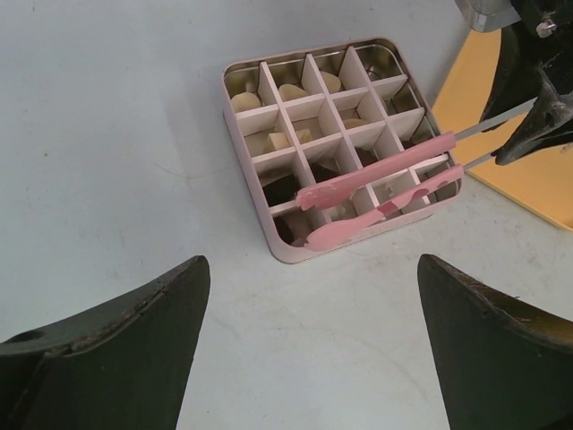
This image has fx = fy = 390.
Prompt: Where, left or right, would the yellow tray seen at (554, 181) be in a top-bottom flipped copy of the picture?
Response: Right.

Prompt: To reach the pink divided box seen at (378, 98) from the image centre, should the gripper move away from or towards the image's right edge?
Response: Towards.

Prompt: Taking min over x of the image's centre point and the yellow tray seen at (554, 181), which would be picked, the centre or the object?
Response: The centre.

